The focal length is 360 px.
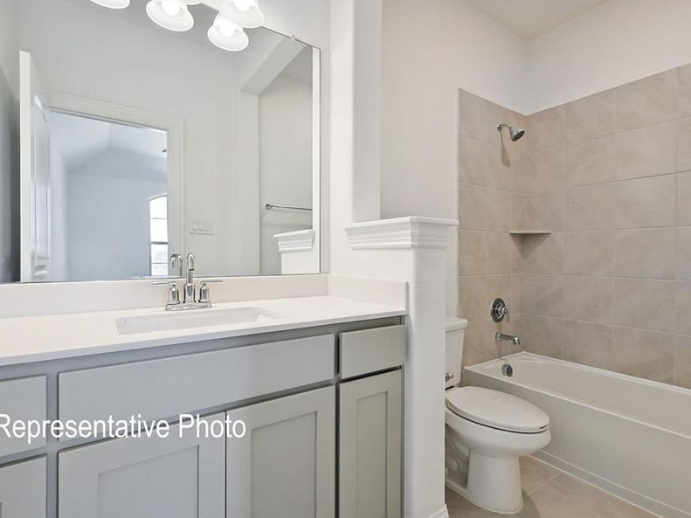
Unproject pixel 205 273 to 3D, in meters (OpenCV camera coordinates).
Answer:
(-0.55, 0.06, 1.46)

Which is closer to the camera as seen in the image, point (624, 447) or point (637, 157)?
point (624, 447)

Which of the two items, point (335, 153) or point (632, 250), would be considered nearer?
point (335, 153)

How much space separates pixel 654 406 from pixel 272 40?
8.70 ft

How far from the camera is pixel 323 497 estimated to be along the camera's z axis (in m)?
1.09

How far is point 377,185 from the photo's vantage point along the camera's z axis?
166 centimetres

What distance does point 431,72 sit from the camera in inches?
82.0

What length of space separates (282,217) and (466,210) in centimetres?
117

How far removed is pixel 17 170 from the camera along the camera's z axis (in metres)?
1.17

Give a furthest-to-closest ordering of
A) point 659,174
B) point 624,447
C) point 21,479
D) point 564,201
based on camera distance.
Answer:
1. point 564,201
2. point 659,174
3. point 624,447
4. point 21,479

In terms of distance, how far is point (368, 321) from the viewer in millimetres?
1223

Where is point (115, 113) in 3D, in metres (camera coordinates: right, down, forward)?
(-0.80, -0.51, 1.30)

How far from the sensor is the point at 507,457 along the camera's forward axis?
59.5 inches

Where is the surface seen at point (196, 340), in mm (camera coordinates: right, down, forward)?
(-361, 197, 896)

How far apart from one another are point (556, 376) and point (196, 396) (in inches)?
88.9

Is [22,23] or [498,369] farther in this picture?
[498,369]

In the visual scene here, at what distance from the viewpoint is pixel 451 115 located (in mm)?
2165

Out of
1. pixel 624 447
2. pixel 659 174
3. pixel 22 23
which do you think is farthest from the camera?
pixel 659 174

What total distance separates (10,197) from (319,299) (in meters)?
1.07

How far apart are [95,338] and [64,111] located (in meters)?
0.83

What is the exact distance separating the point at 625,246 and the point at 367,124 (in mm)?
1702

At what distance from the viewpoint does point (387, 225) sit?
52.3 inches

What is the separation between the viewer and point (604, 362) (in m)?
2.15
